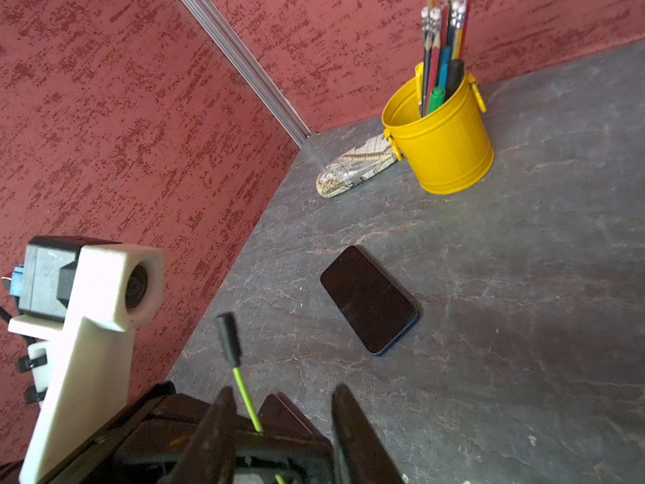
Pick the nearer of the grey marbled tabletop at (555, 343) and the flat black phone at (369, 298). I'd say the grey marbled tabletop.
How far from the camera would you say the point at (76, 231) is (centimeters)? It's 48.2 cm away.
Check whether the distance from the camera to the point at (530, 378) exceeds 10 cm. Yes.
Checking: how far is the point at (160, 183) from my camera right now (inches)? About 22.6 in.
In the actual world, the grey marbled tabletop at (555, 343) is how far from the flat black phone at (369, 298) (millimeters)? Close to 172 mm.
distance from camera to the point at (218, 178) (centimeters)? Roughly 66.5 cm from the viewpoint.
